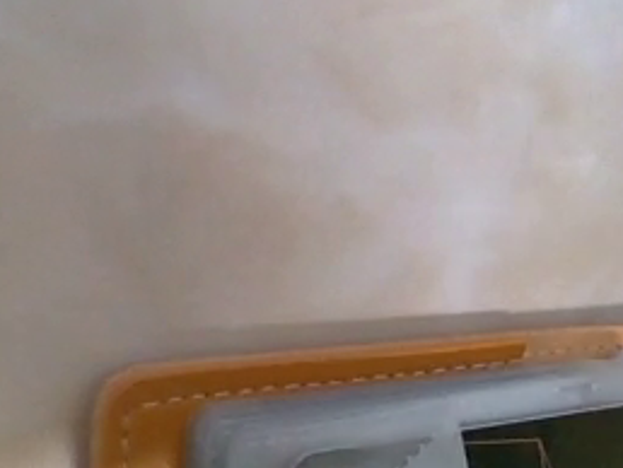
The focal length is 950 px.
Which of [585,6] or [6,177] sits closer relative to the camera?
[6,177]

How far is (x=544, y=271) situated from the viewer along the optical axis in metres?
0.133

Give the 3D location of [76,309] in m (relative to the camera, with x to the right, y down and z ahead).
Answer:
(-0.026, 0.008, 0.103)

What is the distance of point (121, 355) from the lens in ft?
0.349

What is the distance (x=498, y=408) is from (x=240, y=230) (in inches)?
1.55

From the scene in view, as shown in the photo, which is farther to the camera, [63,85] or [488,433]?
[488,433]

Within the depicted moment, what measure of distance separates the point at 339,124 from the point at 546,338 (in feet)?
0.148

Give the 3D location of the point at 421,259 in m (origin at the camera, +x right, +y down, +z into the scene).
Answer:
(0.014, 0.003, 0.123)

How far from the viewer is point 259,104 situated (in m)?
0.108

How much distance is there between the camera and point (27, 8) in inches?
3.70

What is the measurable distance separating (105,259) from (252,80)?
0.085ft

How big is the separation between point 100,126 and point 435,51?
0.141 ft

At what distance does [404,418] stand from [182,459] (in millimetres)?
26

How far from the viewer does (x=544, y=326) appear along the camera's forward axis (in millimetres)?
135

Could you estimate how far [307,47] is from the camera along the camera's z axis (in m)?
0.110

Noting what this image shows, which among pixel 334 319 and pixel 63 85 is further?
pixel 334 319

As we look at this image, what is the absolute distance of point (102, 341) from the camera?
10.5 centimetres

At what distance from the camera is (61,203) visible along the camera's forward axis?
10.0 cm

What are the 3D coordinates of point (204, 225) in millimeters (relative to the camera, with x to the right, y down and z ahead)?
(-12, -1, 108)

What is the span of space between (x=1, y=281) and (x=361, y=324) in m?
0.045

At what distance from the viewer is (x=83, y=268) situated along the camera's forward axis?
0.102m
